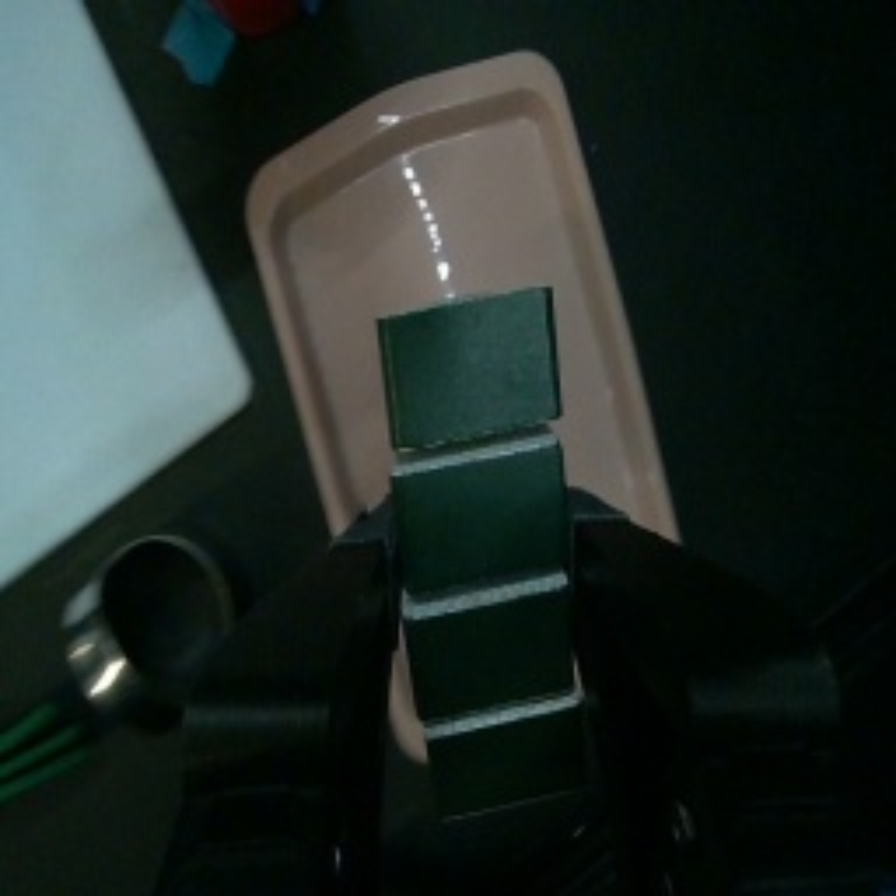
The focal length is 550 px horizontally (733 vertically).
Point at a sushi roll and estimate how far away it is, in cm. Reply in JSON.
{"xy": [474, 379], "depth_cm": 9.7}
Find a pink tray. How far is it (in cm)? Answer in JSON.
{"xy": [379, 183], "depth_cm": 24.9}
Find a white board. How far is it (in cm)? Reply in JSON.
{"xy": [71, 253], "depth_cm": 23.3}
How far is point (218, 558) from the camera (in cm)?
24.7
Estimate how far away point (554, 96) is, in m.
0.250
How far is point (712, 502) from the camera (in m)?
0.276
